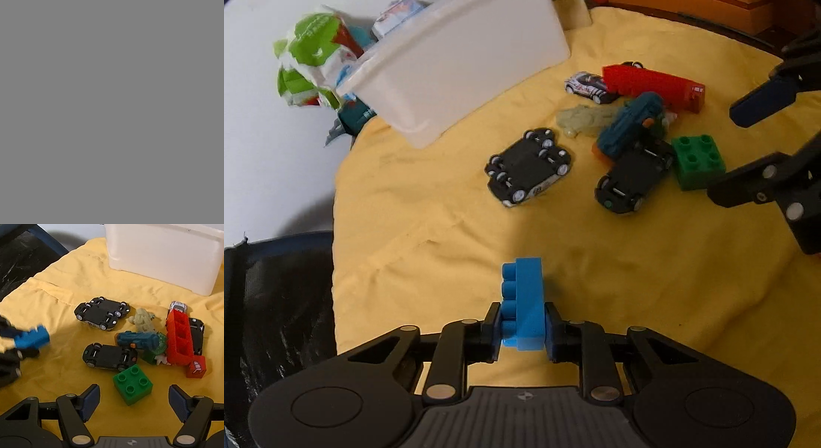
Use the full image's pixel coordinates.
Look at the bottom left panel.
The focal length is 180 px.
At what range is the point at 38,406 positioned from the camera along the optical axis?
0.081 m

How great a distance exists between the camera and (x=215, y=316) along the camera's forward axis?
0.253 metres

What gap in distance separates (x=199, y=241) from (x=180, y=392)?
25.2 centimetres

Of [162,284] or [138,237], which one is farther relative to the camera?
[162,284]

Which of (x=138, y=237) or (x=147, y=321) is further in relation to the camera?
(x=138, y=237)

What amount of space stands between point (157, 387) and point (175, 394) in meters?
0.079

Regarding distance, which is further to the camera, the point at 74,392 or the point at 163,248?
the point at 163,248

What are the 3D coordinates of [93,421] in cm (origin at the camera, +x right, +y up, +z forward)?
(-2.1, -8.6, 16.4)

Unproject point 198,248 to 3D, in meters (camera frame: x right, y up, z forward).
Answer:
(0.139, 0.149, 0.245)

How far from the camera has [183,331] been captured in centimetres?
19.9

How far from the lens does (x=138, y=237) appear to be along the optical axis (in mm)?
296

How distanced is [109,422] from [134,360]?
0.075 m

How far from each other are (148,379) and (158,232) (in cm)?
24.8

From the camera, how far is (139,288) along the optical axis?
326 mm

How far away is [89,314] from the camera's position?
0.847 ft

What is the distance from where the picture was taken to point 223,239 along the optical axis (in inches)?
8.02

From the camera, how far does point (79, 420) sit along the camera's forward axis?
0.070 meters
